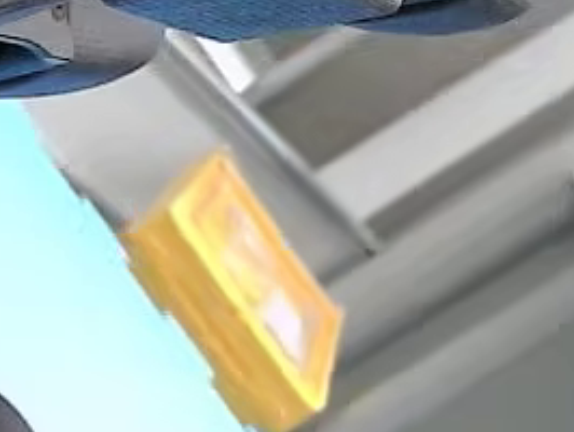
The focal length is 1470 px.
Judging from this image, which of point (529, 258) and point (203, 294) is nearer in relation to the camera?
point (203, 294)

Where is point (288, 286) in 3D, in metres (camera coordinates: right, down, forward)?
(0.002, 0.094, 1.966)

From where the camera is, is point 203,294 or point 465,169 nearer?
point 203,294

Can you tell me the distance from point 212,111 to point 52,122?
0.252 meters

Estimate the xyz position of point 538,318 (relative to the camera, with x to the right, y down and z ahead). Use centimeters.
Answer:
(28.8, 11.5, 166.5)

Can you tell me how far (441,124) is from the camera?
2739 mm

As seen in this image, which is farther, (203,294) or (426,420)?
(426,420)

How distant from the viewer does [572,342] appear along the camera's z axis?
2.438 meters

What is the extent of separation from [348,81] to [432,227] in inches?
15.83

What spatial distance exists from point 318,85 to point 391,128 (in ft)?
0.525

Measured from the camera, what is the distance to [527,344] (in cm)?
166.7

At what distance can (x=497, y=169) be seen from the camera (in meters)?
2.733

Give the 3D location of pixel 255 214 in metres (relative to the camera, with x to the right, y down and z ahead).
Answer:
(-0.043, -0.002, 2.043)

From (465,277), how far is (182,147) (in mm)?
524

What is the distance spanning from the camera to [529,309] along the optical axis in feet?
5.462

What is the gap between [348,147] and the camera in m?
2.768

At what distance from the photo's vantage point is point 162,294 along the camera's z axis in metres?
1.689

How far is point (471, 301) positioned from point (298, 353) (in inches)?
28.01

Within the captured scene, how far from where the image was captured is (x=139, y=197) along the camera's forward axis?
2348mm

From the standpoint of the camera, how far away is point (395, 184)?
2764 mm

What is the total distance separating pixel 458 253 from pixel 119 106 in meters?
0.627
